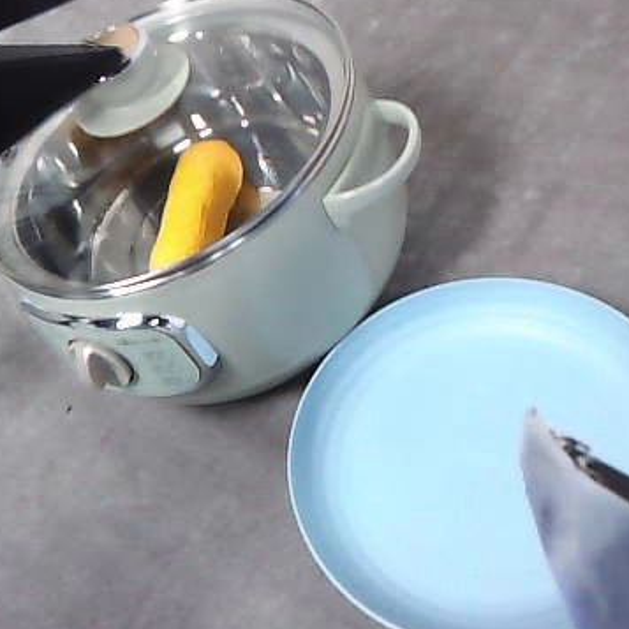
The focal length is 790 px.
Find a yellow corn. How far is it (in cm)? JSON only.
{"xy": [192, 199], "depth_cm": 49.2}
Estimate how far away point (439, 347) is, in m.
0.458
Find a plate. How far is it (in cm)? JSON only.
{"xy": [497, 458], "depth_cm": 40.9}
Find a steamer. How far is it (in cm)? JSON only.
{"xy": [259, 318], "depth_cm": 42.0}
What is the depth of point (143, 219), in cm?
55.1
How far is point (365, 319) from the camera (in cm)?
46.5
